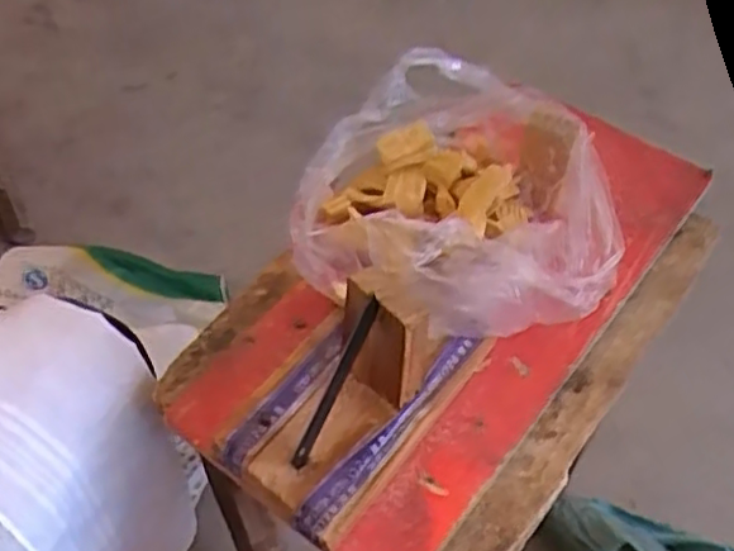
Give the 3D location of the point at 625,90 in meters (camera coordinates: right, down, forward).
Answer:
(0.440, -0.314, 1.377)

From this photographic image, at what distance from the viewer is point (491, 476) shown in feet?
1.464

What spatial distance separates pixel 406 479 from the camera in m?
0.435

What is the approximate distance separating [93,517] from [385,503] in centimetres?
18.0

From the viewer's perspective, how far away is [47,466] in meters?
0.437

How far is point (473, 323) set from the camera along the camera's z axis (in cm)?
45.3

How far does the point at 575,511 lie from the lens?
84.4cm

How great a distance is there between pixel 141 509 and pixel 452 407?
0.217 metres

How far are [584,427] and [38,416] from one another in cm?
31.0

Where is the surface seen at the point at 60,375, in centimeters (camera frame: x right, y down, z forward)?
(-17.3, 5.7, 45.3)

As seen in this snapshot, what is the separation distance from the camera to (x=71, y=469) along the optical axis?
444 millimetres

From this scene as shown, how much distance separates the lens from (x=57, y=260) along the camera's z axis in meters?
0.835

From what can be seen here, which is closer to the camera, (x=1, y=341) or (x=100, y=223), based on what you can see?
(x=1, y=341)

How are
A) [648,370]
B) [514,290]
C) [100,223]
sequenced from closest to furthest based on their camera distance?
[514,290]
[648,370]
[100,223]

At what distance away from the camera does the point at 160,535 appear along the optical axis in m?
0.547

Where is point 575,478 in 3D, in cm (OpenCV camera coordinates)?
(22.6, 22.0, 88.1)

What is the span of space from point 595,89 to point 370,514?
111.9cm

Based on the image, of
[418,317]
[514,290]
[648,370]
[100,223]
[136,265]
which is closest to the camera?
[418,317]

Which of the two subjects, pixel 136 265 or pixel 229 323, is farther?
pixel 136 265

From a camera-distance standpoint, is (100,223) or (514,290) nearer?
(514,290)

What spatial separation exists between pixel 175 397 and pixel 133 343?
47 mm

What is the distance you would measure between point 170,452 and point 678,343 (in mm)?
690

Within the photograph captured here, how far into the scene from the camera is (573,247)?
18.92 inches
